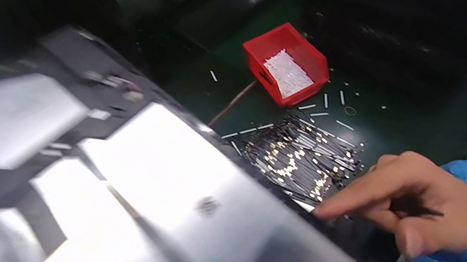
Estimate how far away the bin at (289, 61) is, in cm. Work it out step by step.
Edges: (263, 33), (312, 95)
Physical size ≈ 15.3 cm
Size in the image = sqrt((312 - 263)^2 + (95 - 33)^2) = 79 px
Focal length ≈ 240 px
Distance = focal length * physical size / size in the image = 240 * 15.3 / 79 = 46.5 cm
